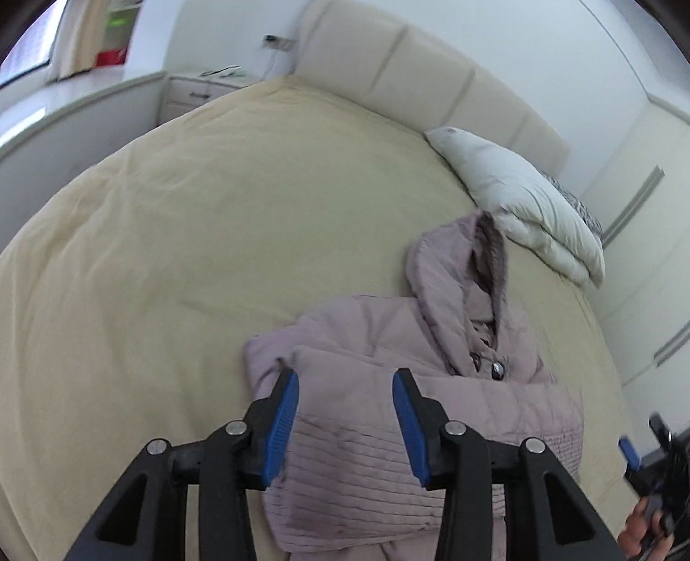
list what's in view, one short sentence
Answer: A bed with a headboard, white bedding, a mauve jacket, a bedside cabinet, a window sill, wardrobe doors, black grippers with blue tips and a hand.
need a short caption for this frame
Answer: Grippers over clothing on a bed
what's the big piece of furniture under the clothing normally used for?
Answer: sleeping on
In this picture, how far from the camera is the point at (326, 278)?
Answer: around 12.9 inches
